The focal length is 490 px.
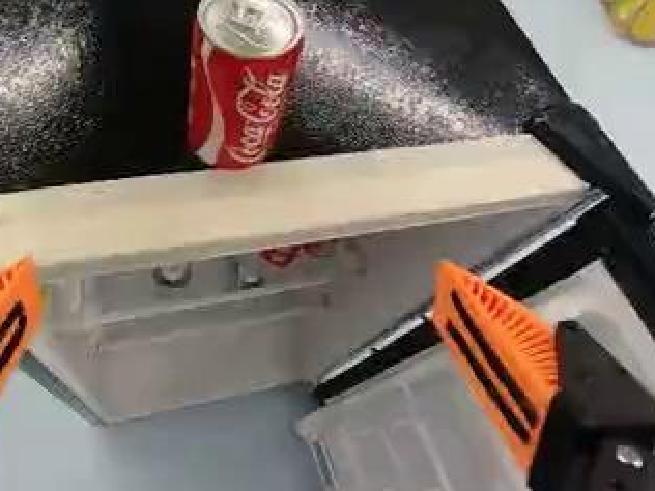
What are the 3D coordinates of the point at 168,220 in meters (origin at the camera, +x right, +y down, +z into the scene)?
(-0.094, -0.014, 0.287)

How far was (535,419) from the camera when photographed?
0.140 metres

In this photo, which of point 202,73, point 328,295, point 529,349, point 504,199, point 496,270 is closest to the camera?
point 529,349

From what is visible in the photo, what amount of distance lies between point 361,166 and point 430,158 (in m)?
0.052

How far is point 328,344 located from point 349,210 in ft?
2.099

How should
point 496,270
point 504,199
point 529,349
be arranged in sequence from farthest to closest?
point 496,270 > point 504,199 > point 529,349

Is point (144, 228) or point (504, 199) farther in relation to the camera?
point (504, 199)

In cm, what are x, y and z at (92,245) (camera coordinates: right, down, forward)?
(-13.3, 0.1, 26.8)

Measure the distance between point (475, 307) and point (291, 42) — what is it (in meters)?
0.151

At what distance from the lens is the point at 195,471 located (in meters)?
0.951

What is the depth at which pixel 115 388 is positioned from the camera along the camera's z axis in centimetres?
85.9

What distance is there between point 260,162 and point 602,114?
1715mm

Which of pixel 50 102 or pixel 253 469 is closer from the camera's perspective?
pixel 50 102

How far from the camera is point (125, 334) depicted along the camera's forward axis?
736mm

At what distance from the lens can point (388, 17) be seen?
42.0 cm

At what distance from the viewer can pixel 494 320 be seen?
0.159m

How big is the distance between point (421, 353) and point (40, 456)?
725 millimetres

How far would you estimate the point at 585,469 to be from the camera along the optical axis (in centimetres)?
12.6

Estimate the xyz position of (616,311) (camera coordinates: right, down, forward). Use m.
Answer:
(0.197, 0.042, 0.397)

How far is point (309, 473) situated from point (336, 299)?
1.220 feet

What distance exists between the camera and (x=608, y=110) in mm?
1741

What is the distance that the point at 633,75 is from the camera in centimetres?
186.5

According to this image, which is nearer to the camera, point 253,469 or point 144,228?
point 144,228
